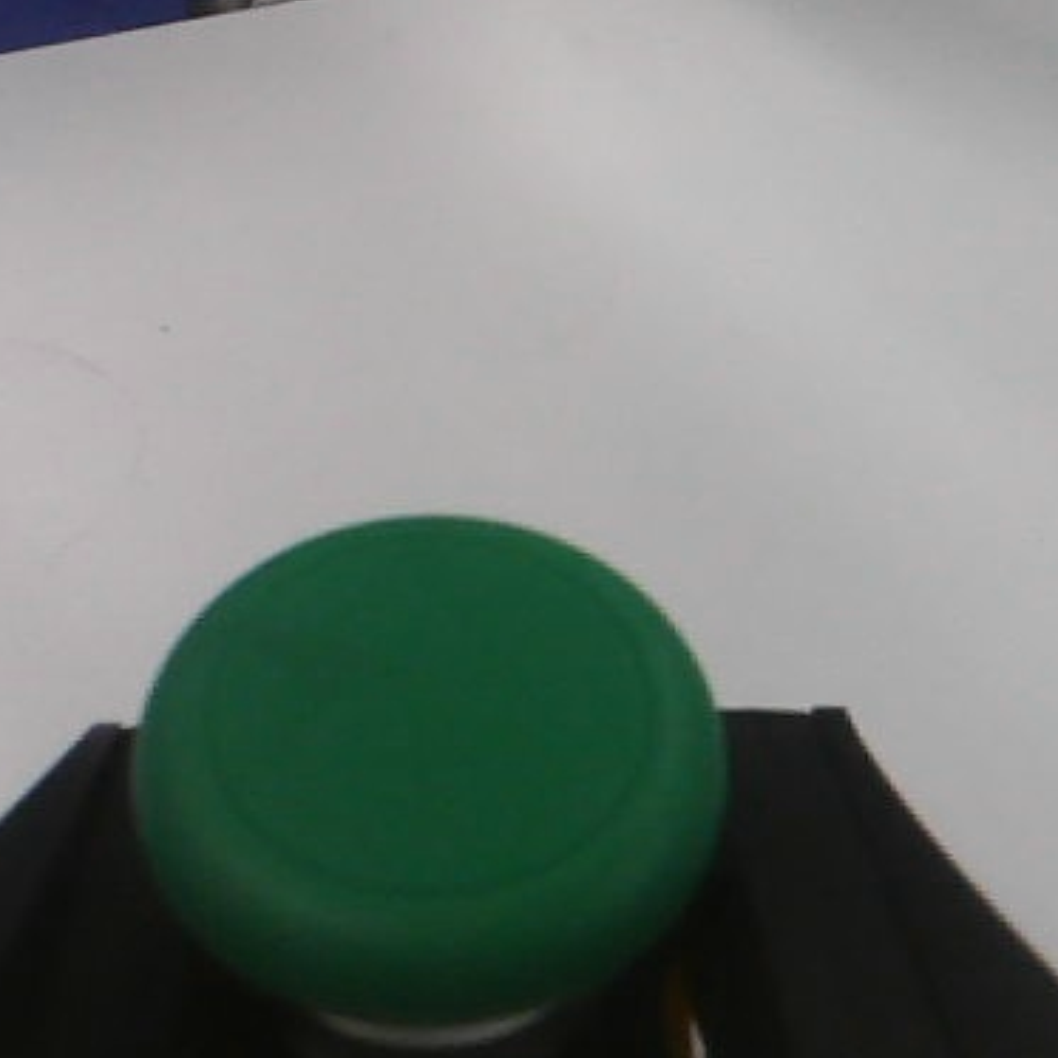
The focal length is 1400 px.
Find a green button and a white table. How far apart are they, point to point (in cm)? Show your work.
Green button: pixel (435, 758), depth ~ 8.3 cm
White table: pixel (529, 265), depth ~ 25.8 cm
Gap across the image ~ 5.5 cm
Depth gap = 25.8 - 8.3 = 17.5 cm
Straight-line distance = sqrt(gap across the image**2 + depth gap**2) = sqrt(5.5**2 + 17.5**2) = 18.3 cm
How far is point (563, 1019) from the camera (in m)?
0.084
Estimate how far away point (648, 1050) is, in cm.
9.3
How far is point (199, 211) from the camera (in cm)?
26.6
